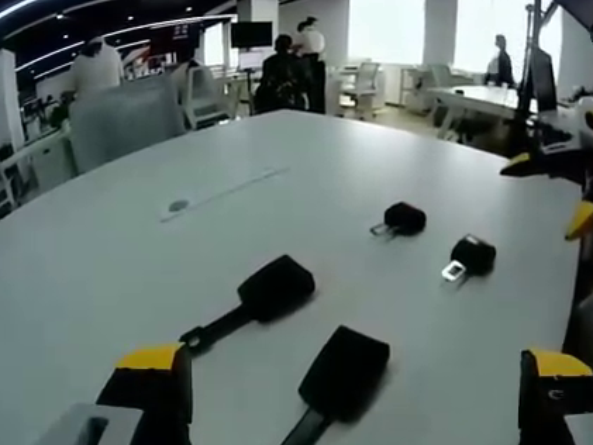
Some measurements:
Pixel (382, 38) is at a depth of 422 centimeters.
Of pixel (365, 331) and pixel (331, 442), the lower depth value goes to pixel (331, 442).
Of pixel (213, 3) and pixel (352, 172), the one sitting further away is pixel (213, 3).
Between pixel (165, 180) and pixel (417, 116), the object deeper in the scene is pixel (417, 116).
